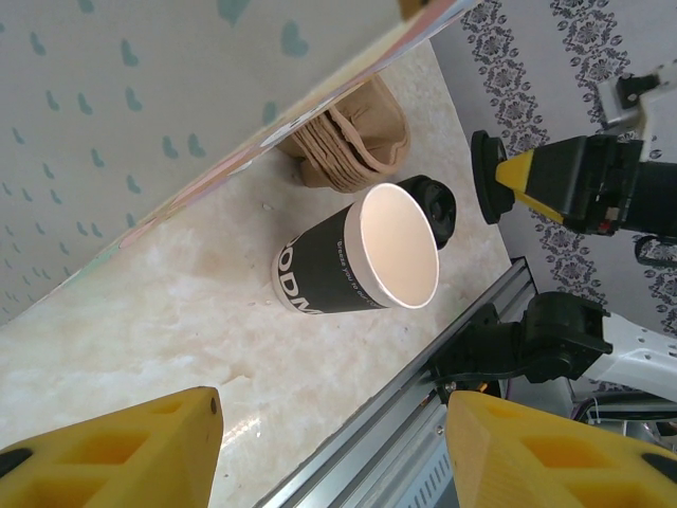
How far is point (611, 473) from point (162, 210), in meters? Roughly is fine.
0.08 m
What's the camera depth reading for point (410, 181), in meters? Roughly is fine.
0.47 m
Point (249, 285) — depth, in meters? Roughly is fine.
0.32 m
How far into the scene is point (611, 473), counting from the camera, in meters? Roughly is fine.
0.06 m
Range to point (236, 355), in meters? Roughly is fine.
0.30 m
What's the depth to point (80, 220), in meters? Roughly is fine.
0.09 m
When you look at this photo, can you tell me which of the two, point (162, 210) or point (382, 445), is positioned farther away from the camera that took it?
Point (382, 445)
